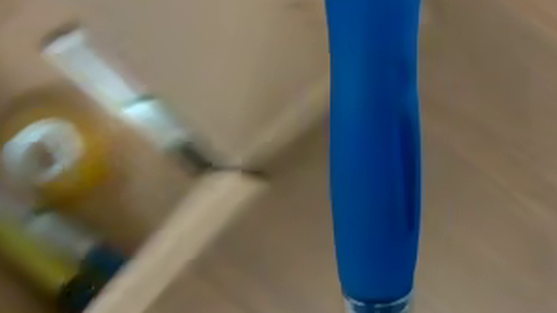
is the spot at pixel x=139, y=159 further away than 28 centimetres from cam
Write 1 for yes and 0 for no.
1

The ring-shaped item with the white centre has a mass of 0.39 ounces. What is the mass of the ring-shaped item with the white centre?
0.39 ounces

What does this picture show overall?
A long blue object stands out in front of a blurry brown surface, with a wooden-edged container holding a few small items at the left.

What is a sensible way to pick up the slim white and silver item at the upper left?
Grip it gently around the middle.

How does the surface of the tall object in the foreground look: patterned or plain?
It looks smooth and plain, without a printed pattern.

In this picture, how far from the camera is the box @ x=76, y=124? (in cm) Number only.
39.3

